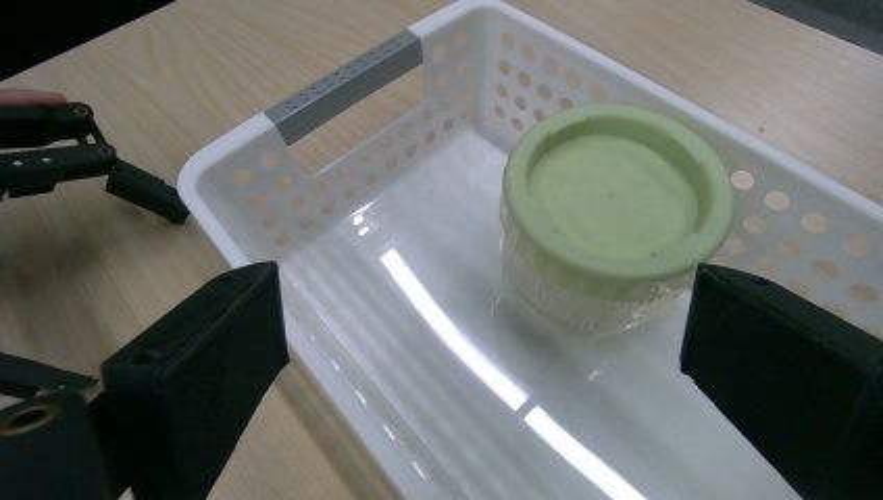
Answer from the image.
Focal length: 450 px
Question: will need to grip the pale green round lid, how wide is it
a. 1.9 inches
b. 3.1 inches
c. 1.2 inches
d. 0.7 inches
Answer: b

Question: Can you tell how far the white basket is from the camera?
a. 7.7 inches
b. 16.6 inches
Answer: a

